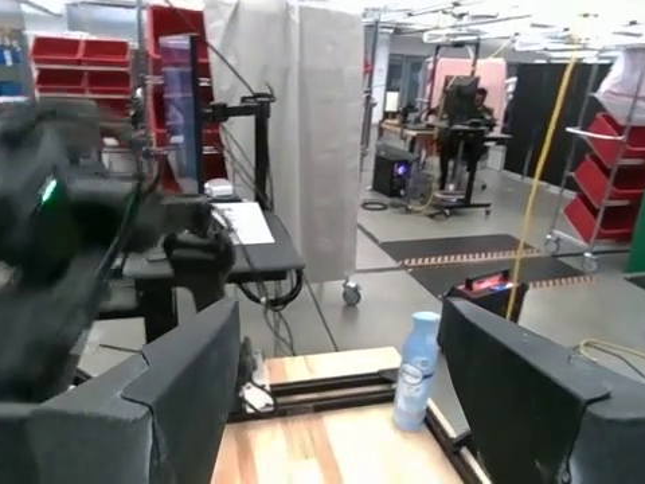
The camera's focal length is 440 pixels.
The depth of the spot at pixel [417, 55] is 572.6 cm.
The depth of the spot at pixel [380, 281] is 332.4 cm.
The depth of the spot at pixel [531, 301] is 323.5 cm.
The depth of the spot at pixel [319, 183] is 251.9 cm.
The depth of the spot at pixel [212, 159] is 225.3 cm.
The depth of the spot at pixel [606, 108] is 359.8 cm.
